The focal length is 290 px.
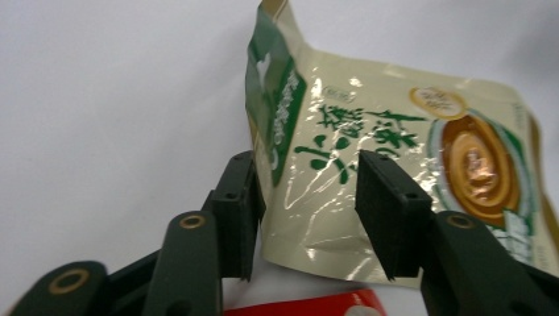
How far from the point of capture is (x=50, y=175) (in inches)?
5.15

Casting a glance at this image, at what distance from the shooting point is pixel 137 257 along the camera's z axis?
0.118 m

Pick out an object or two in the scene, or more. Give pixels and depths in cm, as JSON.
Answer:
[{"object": "pouch", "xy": [369, 125], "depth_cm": 14.4}]

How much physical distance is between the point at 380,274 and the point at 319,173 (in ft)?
0.160

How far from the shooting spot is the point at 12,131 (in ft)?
0.458

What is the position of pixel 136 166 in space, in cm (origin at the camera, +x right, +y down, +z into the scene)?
(-6.8, 0.4, 13.5)

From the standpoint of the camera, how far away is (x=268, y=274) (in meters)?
0.118

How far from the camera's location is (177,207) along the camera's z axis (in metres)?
0.128

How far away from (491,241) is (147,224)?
0.121 m

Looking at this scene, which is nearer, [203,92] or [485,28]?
[203,92]

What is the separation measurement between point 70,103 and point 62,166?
3.7 cm

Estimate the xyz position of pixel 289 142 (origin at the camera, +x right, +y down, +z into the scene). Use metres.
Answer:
(0.005, -0.007, 0.138)

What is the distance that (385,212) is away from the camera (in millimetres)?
79

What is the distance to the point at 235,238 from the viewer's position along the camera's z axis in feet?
0.240

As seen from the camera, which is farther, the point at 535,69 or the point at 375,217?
the point at 535,69

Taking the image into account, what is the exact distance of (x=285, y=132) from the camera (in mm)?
140

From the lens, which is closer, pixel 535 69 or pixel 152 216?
pixel 152 216
